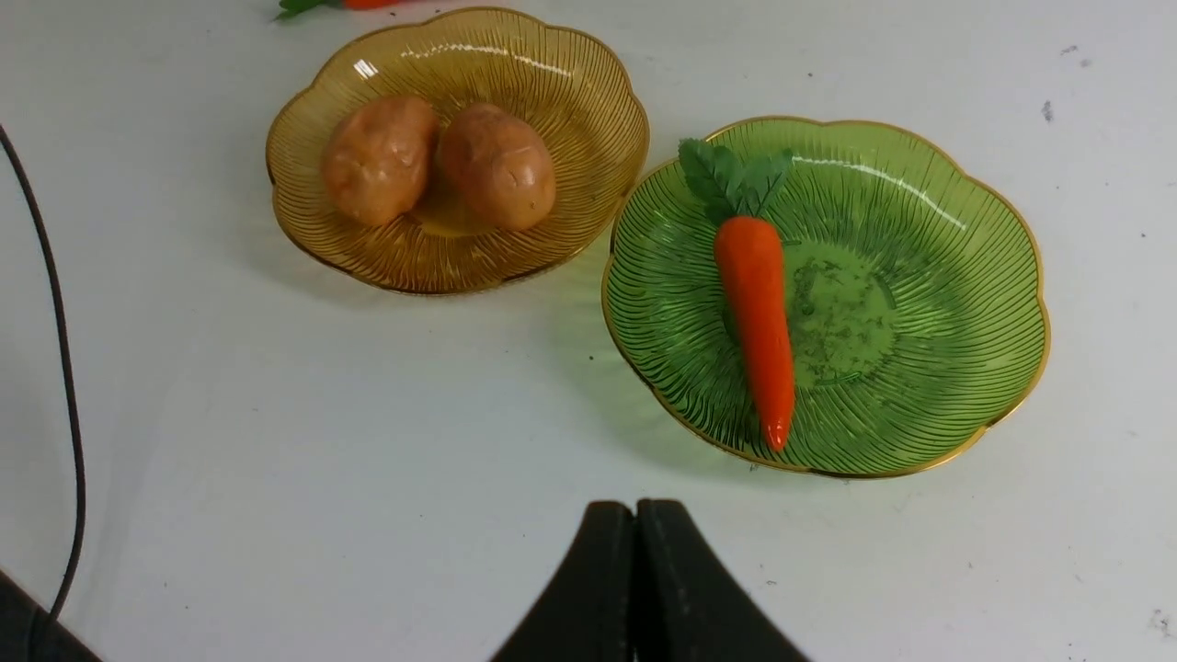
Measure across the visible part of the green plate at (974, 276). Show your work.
True size ≈ 24.6 cm
Edges: (602, 284), (1046, 310)
Size in the image = √((1046 − 602)² + (310 − 284)²) = 445 px
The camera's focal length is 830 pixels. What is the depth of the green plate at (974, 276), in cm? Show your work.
Depth = focal length × true size / size in the image = 830 × 24.6 / 445 = 45.9 cm
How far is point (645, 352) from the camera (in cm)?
47.1
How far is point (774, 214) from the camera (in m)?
0.547
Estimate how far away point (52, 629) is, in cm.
44.2
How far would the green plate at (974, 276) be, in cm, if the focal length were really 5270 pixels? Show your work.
Depth = focal length × true size / size in the image = 5270 × 24.6 / 445 = 291.3 cm
